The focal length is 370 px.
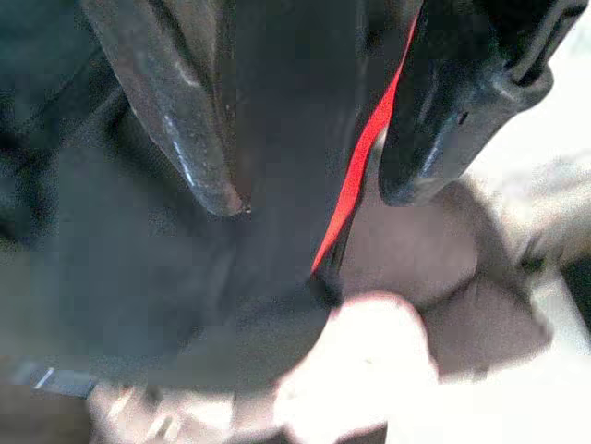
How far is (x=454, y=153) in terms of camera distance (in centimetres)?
7.1

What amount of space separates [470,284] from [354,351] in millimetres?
301

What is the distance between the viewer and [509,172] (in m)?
1.064

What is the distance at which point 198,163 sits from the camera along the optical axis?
0.236ft

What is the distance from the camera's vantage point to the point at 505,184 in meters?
1.104

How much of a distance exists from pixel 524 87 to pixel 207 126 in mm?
53

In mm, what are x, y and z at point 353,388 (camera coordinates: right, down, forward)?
(122, 330, 767)

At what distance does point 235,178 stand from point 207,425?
2.669 ft

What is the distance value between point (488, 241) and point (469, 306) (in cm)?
19.3

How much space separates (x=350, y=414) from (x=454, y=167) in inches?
32.79

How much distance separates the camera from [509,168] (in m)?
1.050

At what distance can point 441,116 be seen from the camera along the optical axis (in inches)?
2.60

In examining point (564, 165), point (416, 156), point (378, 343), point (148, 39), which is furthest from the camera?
point (564, 165)

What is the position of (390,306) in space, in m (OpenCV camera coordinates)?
(0.198, 0.162, 0.767)

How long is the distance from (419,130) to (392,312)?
0.742 metres

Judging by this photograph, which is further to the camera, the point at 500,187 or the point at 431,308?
the point at 500,187

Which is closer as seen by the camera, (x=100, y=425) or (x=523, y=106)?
(x=523, y=106)

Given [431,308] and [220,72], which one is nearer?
[220,72]

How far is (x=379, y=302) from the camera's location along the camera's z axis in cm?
76.5

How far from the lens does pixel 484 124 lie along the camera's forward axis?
0.064 meters

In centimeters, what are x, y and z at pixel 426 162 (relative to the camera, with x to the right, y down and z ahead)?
(2.6, -1.3, 7.4)

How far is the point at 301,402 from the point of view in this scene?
2.585ft

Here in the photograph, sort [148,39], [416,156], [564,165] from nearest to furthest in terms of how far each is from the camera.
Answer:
[148,39] → [416,156] → [564,165]
